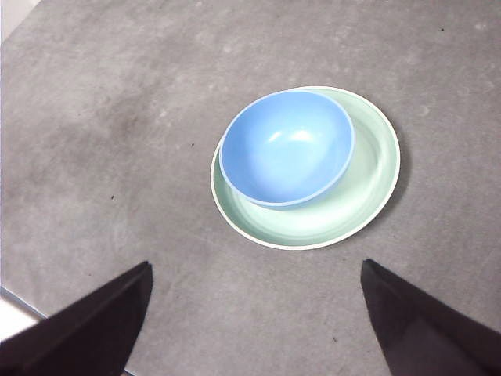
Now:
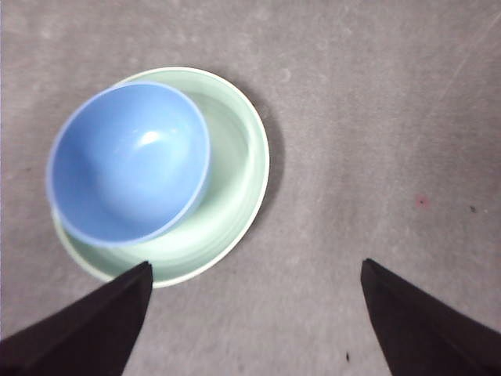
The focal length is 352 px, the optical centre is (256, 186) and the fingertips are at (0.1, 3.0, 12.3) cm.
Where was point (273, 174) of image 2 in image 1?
[396, 188]
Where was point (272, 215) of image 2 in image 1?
[388, 222]
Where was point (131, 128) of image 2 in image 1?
[287, 125]
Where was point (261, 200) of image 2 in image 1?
[382, 206]
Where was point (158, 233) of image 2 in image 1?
[289, 204]
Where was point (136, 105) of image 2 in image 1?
[298, 107]
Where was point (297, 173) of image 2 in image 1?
[419, 192]
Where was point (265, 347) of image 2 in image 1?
[359, 329]
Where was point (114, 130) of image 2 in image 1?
[273, 124]
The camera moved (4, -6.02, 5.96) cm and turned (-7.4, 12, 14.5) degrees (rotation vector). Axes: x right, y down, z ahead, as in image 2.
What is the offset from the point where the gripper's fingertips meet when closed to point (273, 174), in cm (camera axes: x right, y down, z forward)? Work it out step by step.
In image 1: (396, 188)
Lens distortion: small
With the camera's turn undone = (396, 188) rotated by (7.4, -12, -14.5) degrees = (309, 119)
Disparity in y = 119 - 174 = -55 px
Pixels from centre = 119 - 186 = -67 px
Depth = (focal length × move down - pixels from centre × move ahead) / disparity = (352 × (-6.02) - (-67) × 5.96) / (-55) = (-2119.04 - (-399.32)) / (-55) = -1719.72 / (-55) = 31.3 cm
Right of the camera = (x - centre x) × depth / focal length = (273 - 256) × 31.3 / 352 = 1.5 cm
Down from the camera = (y - centre y) × depth / focal length = (174 - 186) × 31.3 / 352 = -1.1 cm
Offset = (right, down, depth) - fingertips = (1.5, -1.1, 31.3) - (0.1, 3.0, 12.3) = (1.4, -4.1, 19.0) cm
Between the fingers? no
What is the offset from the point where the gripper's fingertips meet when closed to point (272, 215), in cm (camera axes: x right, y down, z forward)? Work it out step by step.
In image 1: (388, 222)
Lens distortion: small
With the camera's turn undone = (388, 222) rotated by (7.4, -12, -14.5) degrees = (309, 153)
Disparity in y = 153 - 215 = -62 px
Pixels from centre = 153 - 186 = -33 px
Depth = (focal length × move down - pixels from centre × move ahead) / disparity = (352 × (-6.02) - (-33) × 5.96) / (-62) = (-2119.04 - (-196.68)) / (-62) = -1922.36 / (-62) = 31.0 cm
Right of the camera = (x - centre x) × depth / focal length = (272 - 256) × 31.0 / 352 = 1.4 cm
Down from the camera = (y - centre y) × depth / focal length = (215 - 186) × 31.0 / 352 = 2.6 cm
Offset = (right, down, depth) - fingertips = (1.4, 2.6, 31.0) - (0.1, 3.0, 12.3) = (1.3, -0.4, 18.7) cm
Between the fingers? no
